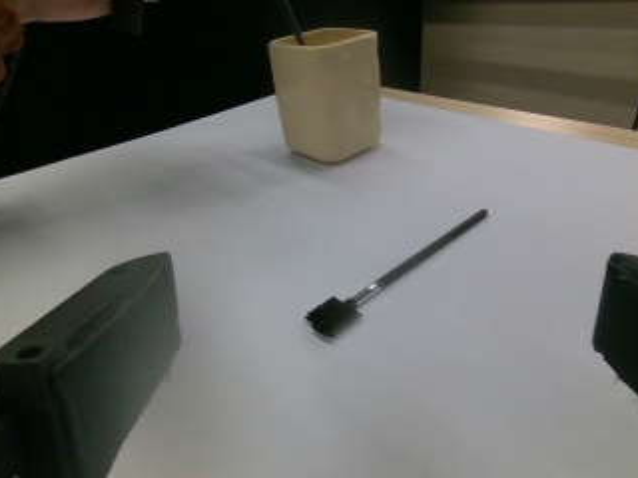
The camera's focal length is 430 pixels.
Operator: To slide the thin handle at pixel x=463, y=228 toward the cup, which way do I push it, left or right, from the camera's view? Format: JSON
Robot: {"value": "left"}
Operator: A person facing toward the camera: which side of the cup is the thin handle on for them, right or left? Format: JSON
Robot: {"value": "left"}
